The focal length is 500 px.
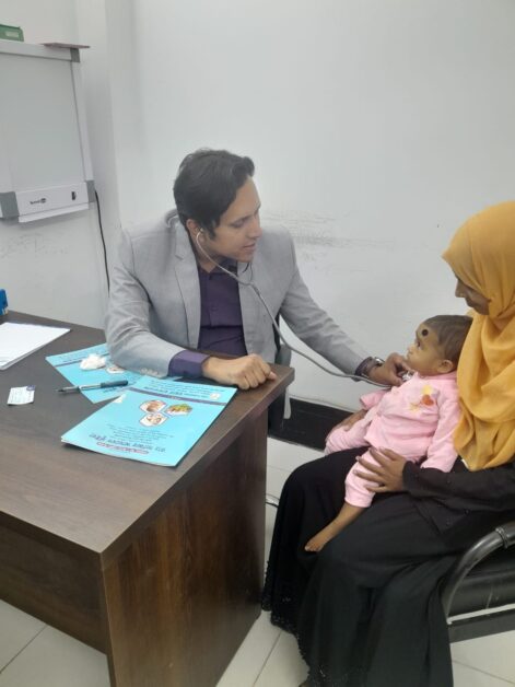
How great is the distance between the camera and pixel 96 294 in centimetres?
270

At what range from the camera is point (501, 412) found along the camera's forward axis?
1.00 meters

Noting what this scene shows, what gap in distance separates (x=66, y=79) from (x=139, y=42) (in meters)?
0.39

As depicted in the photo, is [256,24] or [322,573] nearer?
[322,573]

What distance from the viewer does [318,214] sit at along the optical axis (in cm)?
216

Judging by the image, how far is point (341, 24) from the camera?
1861mm

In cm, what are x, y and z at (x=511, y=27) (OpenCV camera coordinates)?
(83, -103, 162)

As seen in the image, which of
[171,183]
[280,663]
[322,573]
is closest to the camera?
[322,573]

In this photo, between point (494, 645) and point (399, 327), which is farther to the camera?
point (399, 327)

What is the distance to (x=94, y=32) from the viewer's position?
2.25 meters

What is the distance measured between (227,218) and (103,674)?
128 cm

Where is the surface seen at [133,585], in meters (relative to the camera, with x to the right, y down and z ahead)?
(-0.22, 0.43, 0.88)

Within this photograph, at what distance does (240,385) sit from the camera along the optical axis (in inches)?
44.6

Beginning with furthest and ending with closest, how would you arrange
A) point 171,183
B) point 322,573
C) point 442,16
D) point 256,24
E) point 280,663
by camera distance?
1. point 171,183
2. point 256,24
3. point 442,16
4. point 280,663
5. point 322,573

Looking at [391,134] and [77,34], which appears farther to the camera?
[77,34]

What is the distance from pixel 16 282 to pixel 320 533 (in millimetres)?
1766

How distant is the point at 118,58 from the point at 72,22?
251 mm

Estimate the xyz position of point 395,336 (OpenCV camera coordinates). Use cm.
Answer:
(61, -3, 218)

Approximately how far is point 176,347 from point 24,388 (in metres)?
0.36

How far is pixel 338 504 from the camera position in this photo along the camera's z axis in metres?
1.31

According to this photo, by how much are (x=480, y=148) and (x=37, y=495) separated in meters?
1.78

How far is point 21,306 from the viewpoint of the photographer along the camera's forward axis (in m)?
2.29

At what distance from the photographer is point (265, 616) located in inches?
58.4
